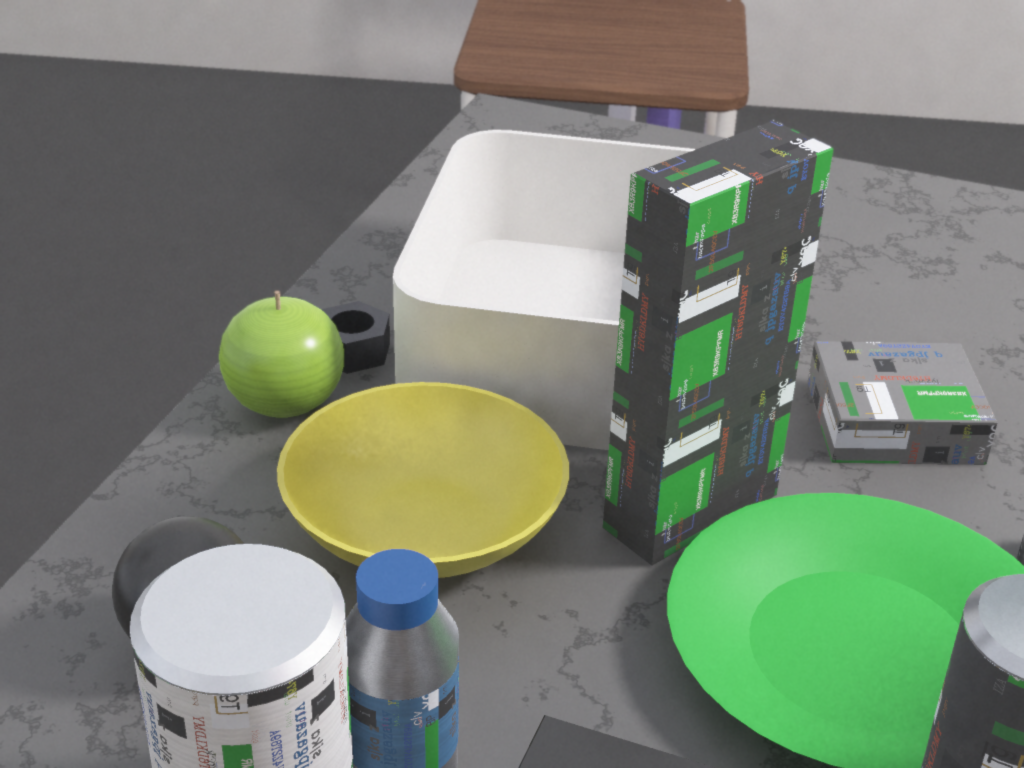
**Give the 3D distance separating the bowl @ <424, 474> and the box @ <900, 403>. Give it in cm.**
25 cm

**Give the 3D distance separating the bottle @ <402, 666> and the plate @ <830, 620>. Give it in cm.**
22 cm

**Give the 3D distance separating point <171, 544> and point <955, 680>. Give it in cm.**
31 cm

